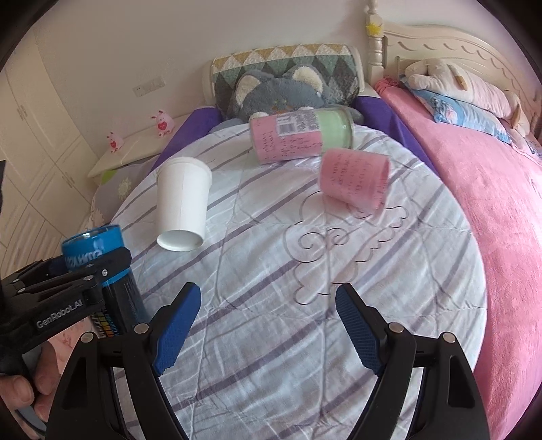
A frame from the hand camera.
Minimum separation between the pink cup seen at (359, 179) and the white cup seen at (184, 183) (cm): 12.3cm
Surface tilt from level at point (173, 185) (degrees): 17°
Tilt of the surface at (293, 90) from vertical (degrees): 39°
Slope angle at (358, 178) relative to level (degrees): 50°
